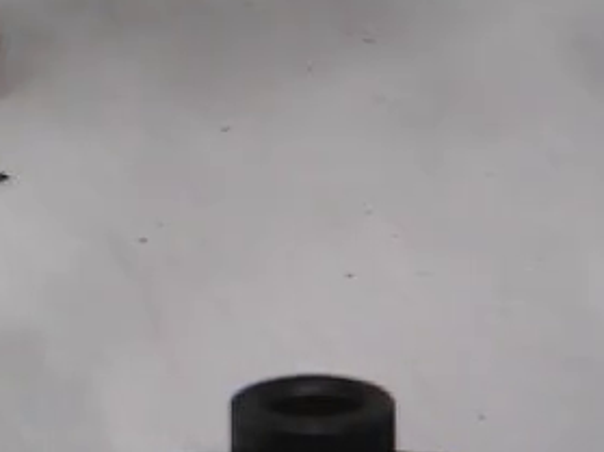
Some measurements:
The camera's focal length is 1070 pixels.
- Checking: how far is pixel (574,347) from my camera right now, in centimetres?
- 27.2 centimetres or so.
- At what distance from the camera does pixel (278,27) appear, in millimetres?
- Pixel (278,27) sits about 267 millimetres away.
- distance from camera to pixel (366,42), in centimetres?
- Roughly 28.3 centimetres from the viewpoint.
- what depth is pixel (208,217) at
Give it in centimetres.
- 23.0 centimetres.
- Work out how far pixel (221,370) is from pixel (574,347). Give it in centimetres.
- The distance is about 10.4 centimetres.
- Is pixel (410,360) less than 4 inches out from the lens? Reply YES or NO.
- NO
